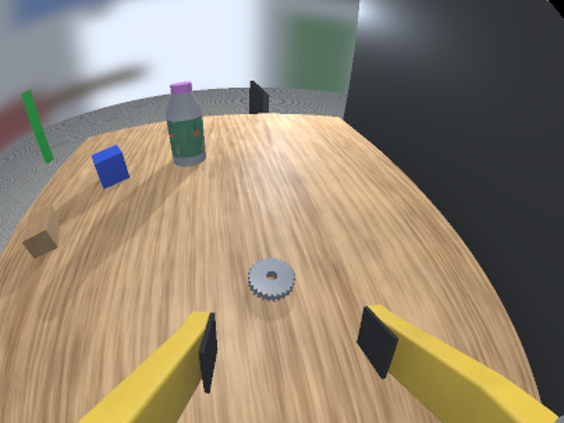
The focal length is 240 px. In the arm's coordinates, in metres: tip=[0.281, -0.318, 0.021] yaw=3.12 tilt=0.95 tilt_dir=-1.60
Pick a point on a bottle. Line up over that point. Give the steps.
Bottle: at (185, 125)
Going straight down, the gripper lands at: (279, 358)
Error right in the image ~ -0.108 m
Error up in the image ~ 0.272 m
Image right, in the arm's axes = (cos(yaw), sin(yaw)) = (cos(3.12), sin(3.12)) = (-1.000, 0.022)
Image up, in the arm's axes = (-sin(yaw), cos(yaw)) = (-0.022, -1.000)
Move = error right * image right + error up * image up = -0.108 * (-1.000, 0.022) + 0.272 * (-0.022, -1.000) = (0.102, -0.274) m
New position = tip + move = (0.281, -0.318) + (0.102, -0.274) = (0.383, -0.592) m
Distance to move = sqrt(0.102**2 + (-0.274)**2) = 0.292 m
Lined up already (within 0.02 m)? 0.292 >= 0.02, so no
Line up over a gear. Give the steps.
Gear: at (273, 272)
Going straight down, the gripper lands at: (279, 358)
Error right in the image ~ -0.001 m
Error up in the image ~ 0.072 m
Image right, in the arm's axes = (cos(yaw), sin(yaw)) = (cos(3.12), sin(3.12)) = (-1.000, 0.022)
Image up, in the arm's axes = (-sin(yaw), cos(yaw)) = (-0.022, -1.000)
Move = error right * image right + error up * image up = -0.001 * (-1.000, 0.022) + 0.072 * (-0.022, -1.000) = (-0.001, -0.072) m
New position = tip + move = (0.281, -0.318) + (-0.001, -0.072) = (0.280, -0.390) m
Distance to move = sqrt((-0.001)**2 + (-0.072)**2) = 0.072 m
Lined up already (within 0.02 m)? 0.072 >= 0.02, so no
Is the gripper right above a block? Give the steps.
Block: at (42, 231)
Going straight down, the gripper lands at: (279, 358)
Error right in the image ~ -0.258 m
Error up in the image ~ 0.103 m
Image right, in the arm's axes = (cos(yaw), sin(yaw)) = (cos(3.12), sin(3.12)) = (-1.000, 0.022)
Image up, in the arm's axes = (-sin(yaw), cos(yaw)) = (-0.022, -1.000)
Move = error right * image right + error up * image up = -0.258 * (-1.000, 0.022) + 0.103 * (-0.022, -1.000) = (0.256, -0.109) m
New position = tip + move = (0.281, -0.318) + (0.256, -0.109) = (0.537, -0.427) m
Distance to move = sqrt(0.256**2 + (-0.109)**2) = 0.278 m
Lined up (within 0.02 m)? 0.278 >= 0.02, so no
